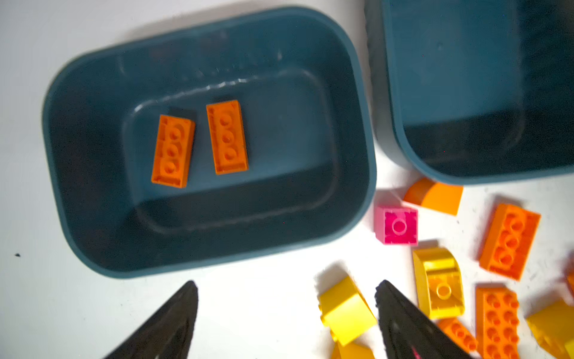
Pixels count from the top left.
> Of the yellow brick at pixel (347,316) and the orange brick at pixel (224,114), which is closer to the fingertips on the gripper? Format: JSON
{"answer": "yellow brick"}
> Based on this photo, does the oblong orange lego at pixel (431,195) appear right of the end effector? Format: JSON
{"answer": true}
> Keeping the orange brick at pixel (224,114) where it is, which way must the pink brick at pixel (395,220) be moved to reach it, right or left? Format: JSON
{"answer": "left"}
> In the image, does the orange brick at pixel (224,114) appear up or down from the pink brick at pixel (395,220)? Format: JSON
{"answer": "up"}
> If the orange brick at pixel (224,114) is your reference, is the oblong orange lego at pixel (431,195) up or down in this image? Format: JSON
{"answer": "down"}
